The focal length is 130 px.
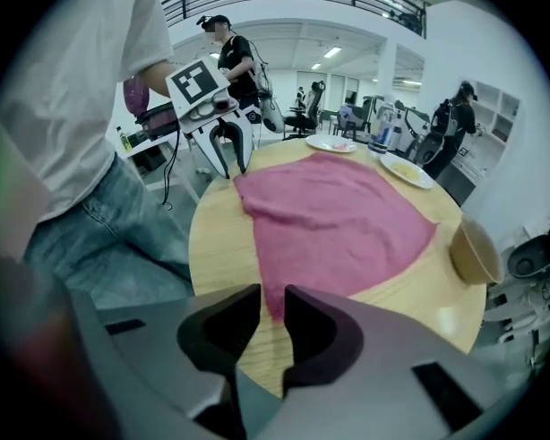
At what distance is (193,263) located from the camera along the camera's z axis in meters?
0.145

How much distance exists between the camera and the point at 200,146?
0.632ft

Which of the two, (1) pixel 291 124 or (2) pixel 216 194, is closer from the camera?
(2) pixel 216 194

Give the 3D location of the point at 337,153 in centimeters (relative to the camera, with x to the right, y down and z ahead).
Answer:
(16.5, -17.6, 31.8)

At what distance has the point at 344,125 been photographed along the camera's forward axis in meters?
1.473

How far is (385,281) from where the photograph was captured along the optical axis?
4.44 inches

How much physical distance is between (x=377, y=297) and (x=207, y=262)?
0.189 m

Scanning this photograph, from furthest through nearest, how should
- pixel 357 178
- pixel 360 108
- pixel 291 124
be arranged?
pixel 291 124
pixel 360 108
pixel 357 178

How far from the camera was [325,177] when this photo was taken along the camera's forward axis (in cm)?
24.1

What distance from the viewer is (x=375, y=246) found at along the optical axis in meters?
0.141

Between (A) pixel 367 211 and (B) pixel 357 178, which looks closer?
(A) pixel 367 211

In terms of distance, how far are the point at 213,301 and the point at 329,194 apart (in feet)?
0.682

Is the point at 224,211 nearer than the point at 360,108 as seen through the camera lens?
Yes

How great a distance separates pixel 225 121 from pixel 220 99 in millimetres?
40

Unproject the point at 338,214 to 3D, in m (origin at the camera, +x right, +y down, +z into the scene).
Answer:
(0.088, -0.007, 0.178)

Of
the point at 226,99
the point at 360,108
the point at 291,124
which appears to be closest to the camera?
the point at 226,99

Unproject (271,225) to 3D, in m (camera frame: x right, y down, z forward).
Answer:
(-0.004, 0.007, 0.173)

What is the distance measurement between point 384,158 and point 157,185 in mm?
1330

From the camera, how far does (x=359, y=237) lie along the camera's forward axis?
151 millimetres

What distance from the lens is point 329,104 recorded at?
3599mm

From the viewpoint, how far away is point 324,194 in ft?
0.681

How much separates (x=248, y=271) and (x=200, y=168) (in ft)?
7.072

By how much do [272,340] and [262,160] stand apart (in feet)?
1.068
